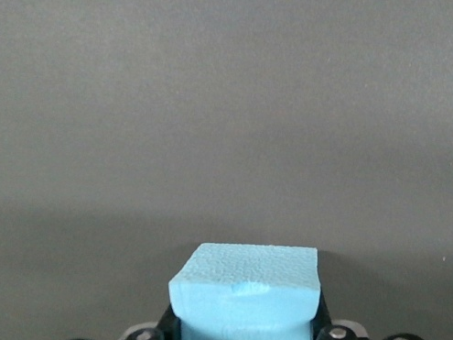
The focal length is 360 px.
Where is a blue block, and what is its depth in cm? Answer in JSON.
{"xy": [245, 301], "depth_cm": 13.3}
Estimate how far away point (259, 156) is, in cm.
19.2
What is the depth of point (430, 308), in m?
0.188
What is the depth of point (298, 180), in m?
0.187
